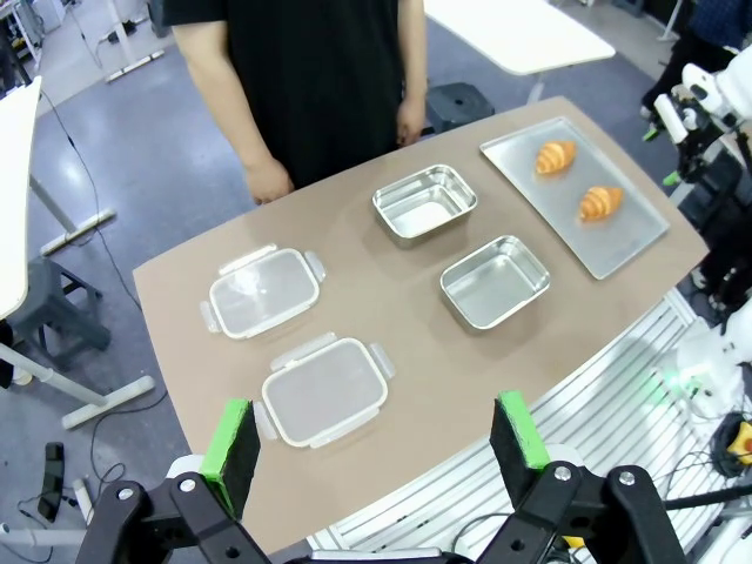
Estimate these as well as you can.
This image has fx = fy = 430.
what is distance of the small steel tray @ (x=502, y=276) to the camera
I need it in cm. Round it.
Roughly 78 centimeters
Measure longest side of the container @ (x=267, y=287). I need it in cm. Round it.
Roughly 24 centimeters
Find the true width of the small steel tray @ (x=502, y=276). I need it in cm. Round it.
Roughly 13 centimeters
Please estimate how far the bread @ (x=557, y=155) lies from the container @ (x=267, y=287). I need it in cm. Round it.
Roughly 69 centimeters
